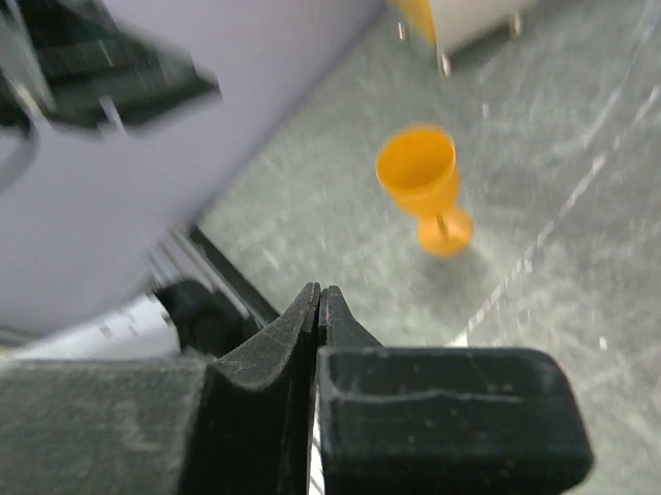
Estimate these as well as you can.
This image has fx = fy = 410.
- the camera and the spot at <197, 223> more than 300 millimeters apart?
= yes
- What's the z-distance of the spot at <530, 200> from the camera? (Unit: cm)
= 52.2
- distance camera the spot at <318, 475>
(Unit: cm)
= 7.7
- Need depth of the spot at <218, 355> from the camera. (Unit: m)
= 0.528
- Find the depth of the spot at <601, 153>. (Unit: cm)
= 51.0
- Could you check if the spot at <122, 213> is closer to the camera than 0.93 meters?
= yes
